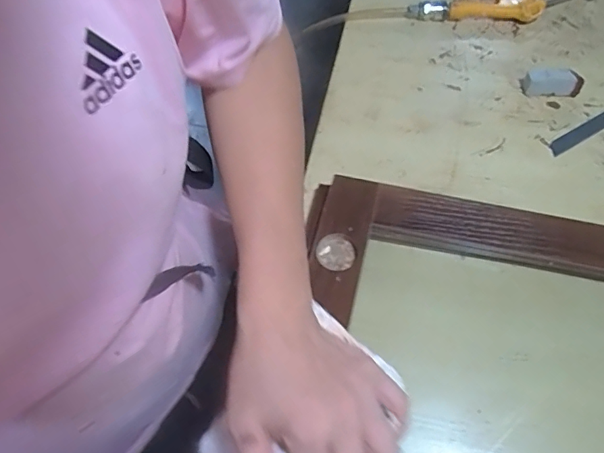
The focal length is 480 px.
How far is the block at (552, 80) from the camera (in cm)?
54.4
